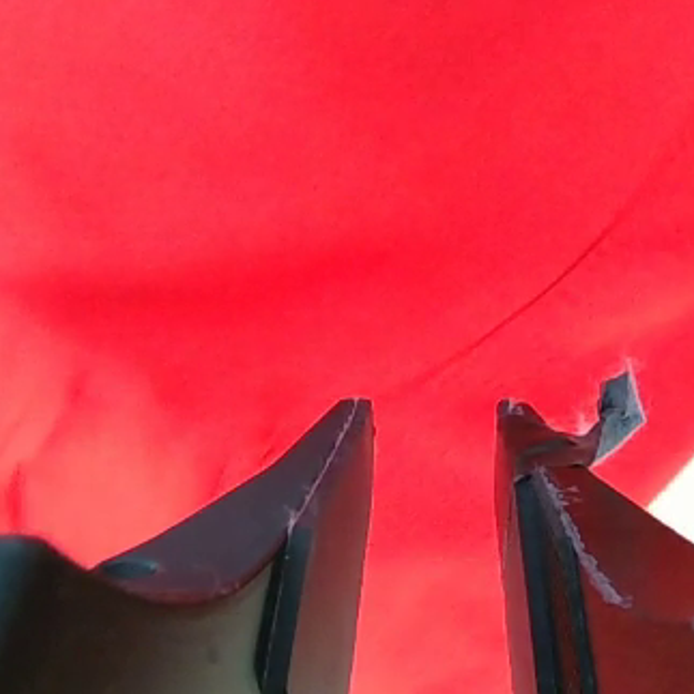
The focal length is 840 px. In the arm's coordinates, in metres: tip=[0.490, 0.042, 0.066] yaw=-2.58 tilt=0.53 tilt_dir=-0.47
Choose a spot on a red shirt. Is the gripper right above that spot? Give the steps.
Red shirt: at (293, 127)
Where the gripper would land: (487, 326)
Offset right in the image ≈ -0.045 m
Offset up in the image ≈ 0.040 m
Image right, in the arm's axes = (cos(yaw), sin(yaw)) = (cos(-2.58), sin(-2.58)) = (-0.846, -0.533)
Image up, in the arm's axes = (-sin(yaw), cos(yaw)) = (0.533, -0.846)
Move = offset right × image right + offset up × image up = -0.045 × (-0.846, -0.533) + 0.040 × (0.533, -0.846) = (0.059, -0.010) m
New position = tip + move = (0.490, 0.042) + (0.059, -0.010) = (0.549, 0.032) m
Length of the move = √(0.059² + (-0.010)²) = 0.060 m
Lined up (within 0.02 m)? 0.060 ≥ 0.02, so no
